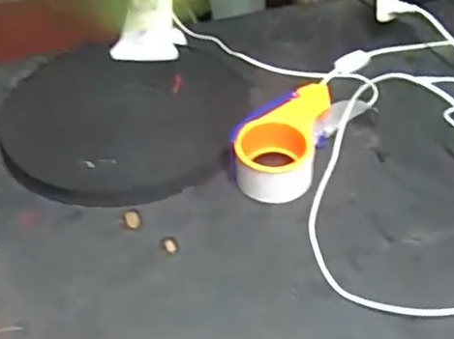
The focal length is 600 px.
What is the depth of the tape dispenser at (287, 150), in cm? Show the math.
Edges: (281, 97), (281, 203)
True span ≈ 11.7 cm
Apparent span = 203 − 97 = 106 px
Distance = focal length × true span / apparent span = 600 × 11.7 / 106 = 66.2 cm
